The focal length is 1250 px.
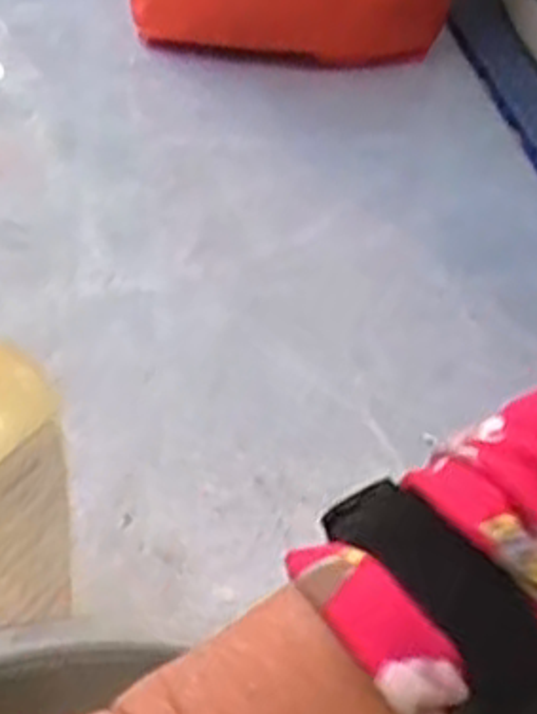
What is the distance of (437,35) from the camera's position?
1249 mm

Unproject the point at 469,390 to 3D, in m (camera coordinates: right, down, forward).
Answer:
(0.138, 0.023, 0.857)

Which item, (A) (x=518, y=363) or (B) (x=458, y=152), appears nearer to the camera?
(A) (x=518, y=363)

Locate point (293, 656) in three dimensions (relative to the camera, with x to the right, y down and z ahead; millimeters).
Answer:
(5, 61, 255)

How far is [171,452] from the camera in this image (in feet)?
2.59

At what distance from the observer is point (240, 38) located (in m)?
1.20

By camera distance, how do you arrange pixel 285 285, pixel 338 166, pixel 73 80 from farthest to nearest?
1. pixel 73 80
2. pixel 338 166
3. pixel 285 285

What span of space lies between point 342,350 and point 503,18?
1.926ft

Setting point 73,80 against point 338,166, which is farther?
point 73,80

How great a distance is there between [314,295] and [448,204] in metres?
0.16

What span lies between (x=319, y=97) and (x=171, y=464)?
18.64 inches

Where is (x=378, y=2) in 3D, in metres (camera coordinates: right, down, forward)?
(0.104, -0.335, 1.176)

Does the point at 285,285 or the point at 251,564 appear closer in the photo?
the point at 251,564

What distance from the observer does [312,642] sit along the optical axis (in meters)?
0.26

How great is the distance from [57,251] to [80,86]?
0.949 feet

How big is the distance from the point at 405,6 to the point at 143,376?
0.54 m

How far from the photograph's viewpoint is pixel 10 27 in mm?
1209

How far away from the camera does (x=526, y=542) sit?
10.31 inches

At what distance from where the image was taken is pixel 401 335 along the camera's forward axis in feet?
3.00

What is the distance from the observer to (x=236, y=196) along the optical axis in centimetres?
102.4

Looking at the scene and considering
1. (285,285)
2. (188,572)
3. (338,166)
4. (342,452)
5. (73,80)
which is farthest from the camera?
(73,80)

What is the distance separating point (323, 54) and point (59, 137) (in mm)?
315

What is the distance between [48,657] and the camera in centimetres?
54.5
